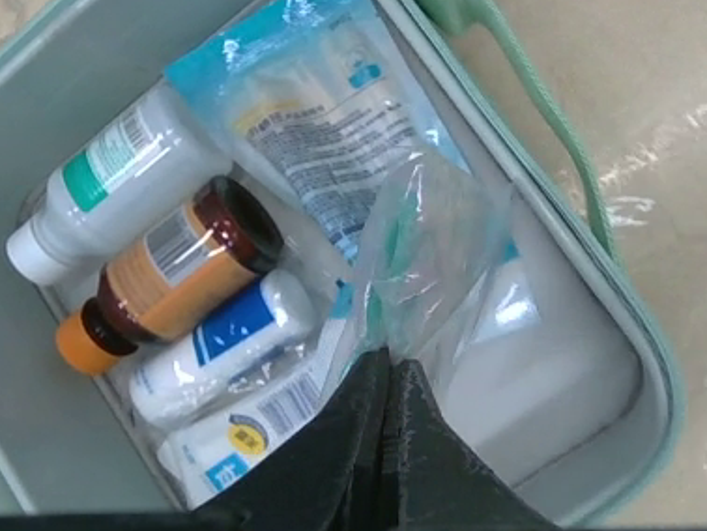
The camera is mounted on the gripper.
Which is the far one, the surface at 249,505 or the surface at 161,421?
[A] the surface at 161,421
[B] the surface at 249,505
A
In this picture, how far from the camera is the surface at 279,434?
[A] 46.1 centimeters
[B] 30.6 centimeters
B
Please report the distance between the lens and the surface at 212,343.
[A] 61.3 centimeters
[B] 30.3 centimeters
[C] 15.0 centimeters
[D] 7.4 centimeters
B
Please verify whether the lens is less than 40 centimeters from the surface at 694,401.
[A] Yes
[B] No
A
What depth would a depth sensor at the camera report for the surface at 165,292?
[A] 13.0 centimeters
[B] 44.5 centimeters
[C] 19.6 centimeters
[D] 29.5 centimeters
D
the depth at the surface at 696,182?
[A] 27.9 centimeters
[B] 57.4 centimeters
A
